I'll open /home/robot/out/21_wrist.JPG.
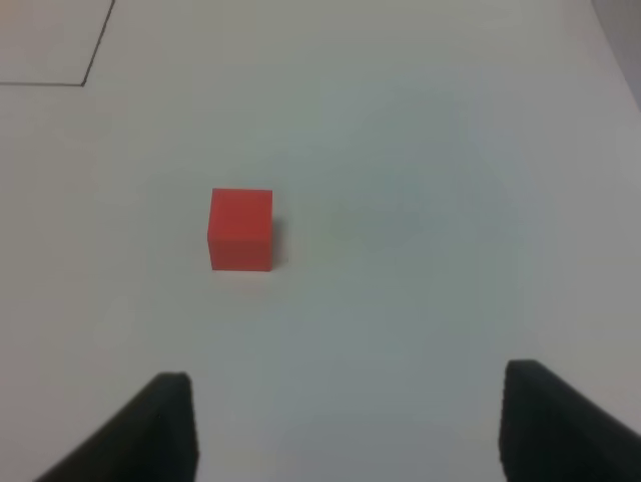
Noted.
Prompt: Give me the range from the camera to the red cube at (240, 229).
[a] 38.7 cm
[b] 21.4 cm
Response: a

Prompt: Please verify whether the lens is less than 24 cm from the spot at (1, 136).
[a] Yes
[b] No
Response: b

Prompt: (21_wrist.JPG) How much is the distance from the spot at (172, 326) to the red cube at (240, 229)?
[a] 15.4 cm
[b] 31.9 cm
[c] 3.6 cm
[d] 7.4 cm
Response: d

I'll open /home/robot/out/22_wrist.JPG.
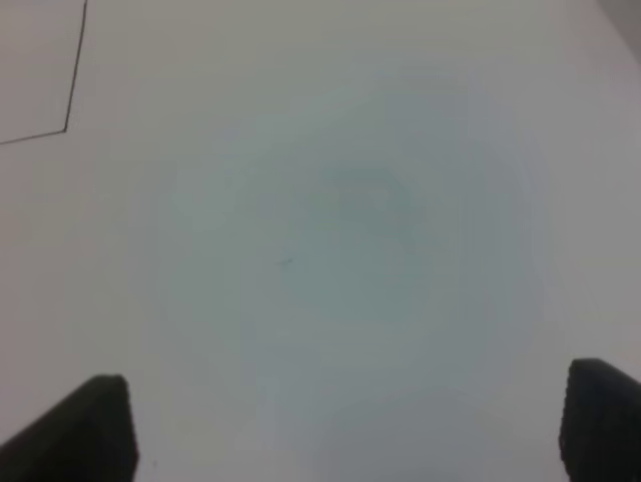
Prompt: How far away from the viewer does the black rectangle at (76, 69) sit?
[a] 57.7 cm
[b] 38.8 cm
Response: a

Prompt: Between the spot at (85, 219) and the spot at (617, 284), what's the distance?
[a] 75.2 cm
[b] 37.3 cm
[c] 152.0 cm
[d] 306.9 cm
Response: b

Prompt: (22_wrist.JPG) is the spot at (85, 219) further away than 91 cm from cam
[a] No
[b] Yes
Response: a

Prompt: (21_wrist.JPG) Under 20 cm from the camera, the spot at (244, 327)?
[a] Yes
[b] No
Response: b

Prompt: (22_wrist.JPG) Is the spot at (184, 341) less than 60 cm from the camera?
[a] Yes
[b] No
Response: a

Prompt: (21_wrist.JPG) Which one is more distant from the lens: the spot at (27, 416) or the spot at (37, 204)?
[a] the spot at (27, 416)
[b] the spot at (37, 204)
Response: b

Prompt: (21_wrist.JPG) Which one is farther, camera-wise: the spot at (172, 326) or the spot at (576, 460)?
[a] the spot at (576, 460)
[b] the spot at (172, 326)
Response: b

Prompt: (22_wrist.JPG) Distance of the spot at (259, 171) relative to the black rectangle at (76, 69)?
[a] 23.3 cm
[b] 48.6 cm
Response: a

